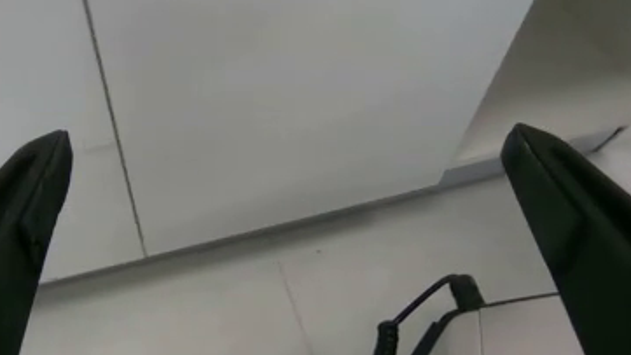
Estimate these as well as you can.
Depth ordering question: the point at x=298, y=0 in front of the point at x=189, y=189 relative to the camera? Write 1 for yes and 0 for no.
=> 1
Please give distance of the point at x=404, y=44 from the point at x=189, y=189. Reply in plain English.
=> Best guess: 25.3 cm.
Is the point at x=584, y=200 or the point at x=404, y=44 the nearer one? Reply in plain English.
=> the point at x=584, y=200
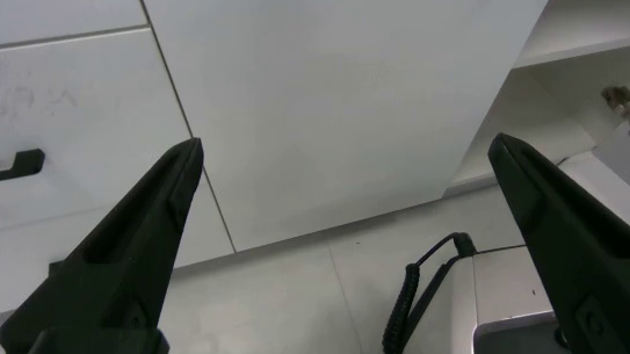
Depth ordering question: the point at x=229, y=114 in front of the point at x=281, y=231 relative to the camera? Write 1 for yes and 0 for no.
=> 1
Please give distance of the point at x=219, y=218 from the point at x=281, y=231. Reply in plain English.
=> Best guess: 12.1 cm.
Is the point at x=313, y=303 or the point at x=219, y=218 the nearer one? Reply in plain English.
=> the point at x=219, y=218
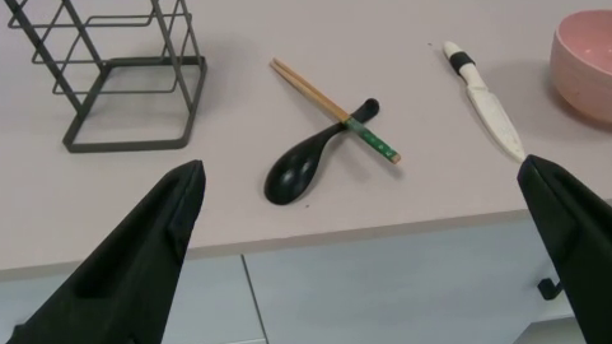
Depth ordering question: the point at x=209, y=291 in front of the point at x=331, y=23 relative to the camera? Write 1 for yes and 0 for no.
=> 1
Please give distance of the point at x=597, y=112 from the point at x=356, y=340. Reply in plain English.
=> Best guess: 38.5 cm.
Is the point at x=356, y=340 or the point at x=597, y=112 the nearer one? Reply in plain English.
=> the point at x=597, y=112
